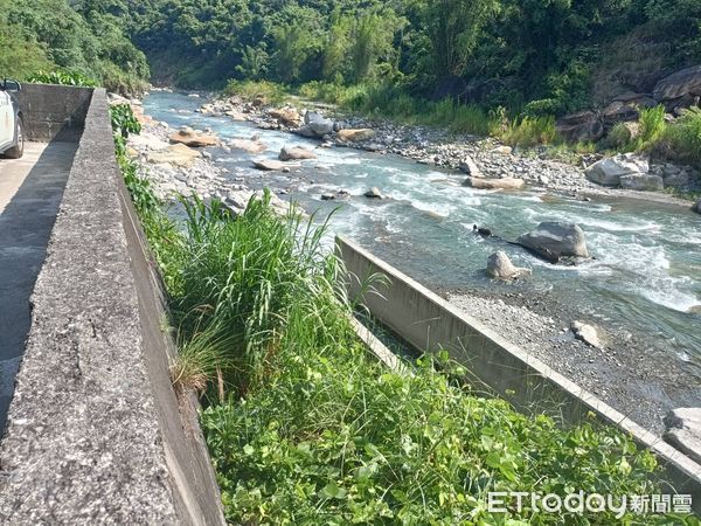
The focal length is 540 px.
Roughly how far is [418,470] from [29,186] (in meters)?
5.69

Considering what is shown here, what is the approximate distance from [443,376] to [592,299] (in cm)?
626

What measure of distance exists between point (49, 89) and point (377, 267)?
5.80 metres

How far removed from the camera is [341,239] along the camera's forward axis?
330 inches

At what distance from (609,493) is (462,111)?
2531 centimetres

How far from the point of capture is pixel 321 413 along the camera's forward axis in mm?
3008

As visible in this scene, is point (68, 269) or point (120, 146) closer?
point (68, 269)

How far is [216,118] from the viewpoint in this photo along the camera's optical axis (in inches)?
1289

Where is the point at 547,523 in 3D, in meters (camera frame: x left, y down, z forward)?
(-0.90, 1.19, 2.49)

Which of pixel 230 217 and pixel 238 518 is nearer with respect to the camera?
pixel 238 518

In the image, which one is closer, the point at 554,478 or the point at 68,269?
the point at 68,269

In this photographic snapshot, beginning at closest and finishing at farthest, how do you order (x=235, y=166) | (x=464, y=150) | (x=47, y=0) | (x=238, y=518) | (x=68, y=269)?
(x=68, y=269)
(x=238, y=518)
(x=235, y=166)
(x=464, y=150)
(x=47, y=0)

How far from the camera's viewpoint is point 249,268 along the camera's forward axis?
3.55m

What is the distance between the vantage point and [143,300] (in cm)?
214

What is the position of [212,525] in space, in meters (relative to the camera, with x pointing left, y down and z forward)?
(0.42, 0.80, 1.65)

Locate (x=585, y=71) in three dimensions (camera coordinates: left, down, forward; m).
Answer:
(-10.46, -8.49, 24.16)

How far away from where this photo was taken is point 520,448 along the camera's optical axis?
9.16 ft

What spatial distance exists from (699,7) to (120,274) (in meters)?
27.1

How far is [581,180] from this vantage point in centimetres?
1775

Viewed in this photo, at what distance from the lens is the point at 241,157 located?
19.5m

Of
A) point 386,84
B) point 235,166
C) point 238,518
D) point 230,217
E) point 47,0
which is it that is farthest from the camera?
point 386,84

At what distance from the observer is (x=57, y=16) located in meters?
25.1

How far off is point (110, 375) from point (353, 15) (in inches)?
2381
